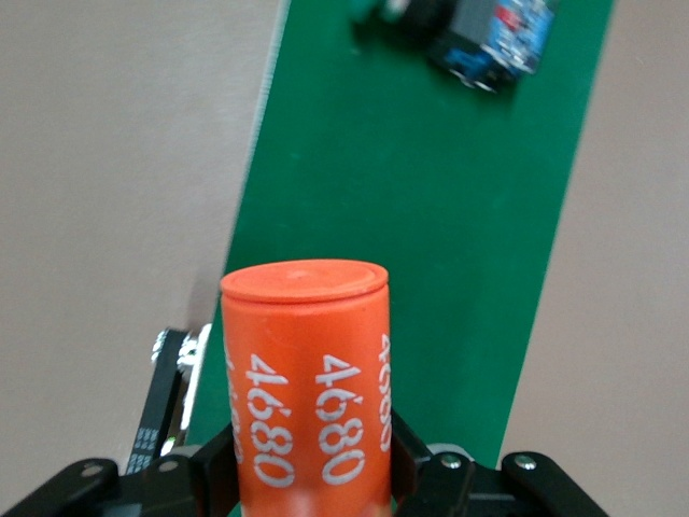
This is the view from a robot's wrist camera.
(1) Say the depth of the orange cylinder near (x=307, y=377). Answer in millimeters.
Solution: 98 mm.
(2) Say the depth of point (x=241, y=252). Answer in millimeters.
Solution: 181 mm.
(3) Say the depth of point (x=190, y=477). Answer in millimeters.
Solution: 103 mm.
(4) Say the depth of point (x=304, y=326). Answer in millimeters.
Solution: 96 mm.
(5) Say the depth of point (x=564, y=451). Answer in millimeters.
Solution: 294 mm.
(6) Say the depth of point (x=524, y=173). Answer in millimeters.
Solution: 195 mm.
